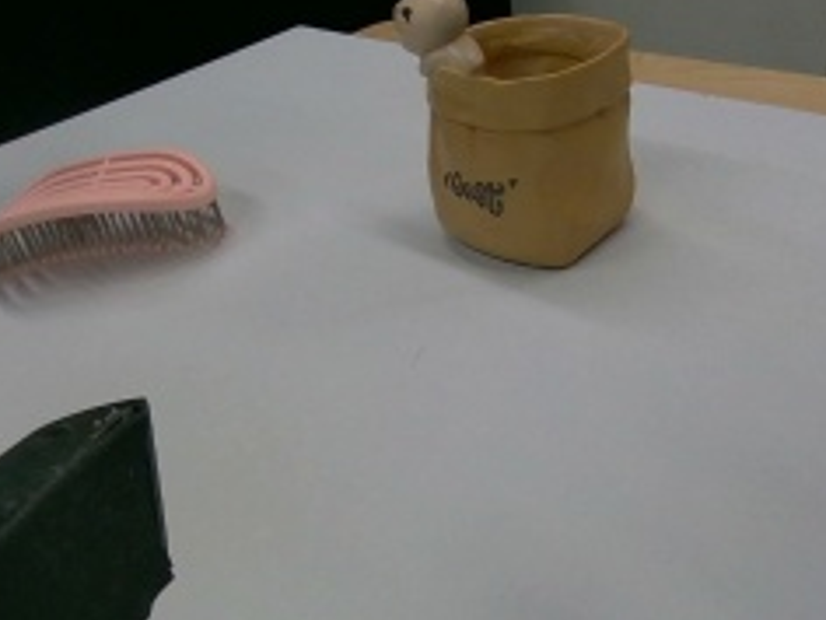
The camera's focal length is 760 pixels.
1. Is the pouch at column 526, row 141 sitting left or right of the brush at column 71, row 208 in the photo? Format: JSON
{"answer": "right"}
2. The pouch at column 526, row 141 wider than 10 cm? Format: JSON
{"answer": false}
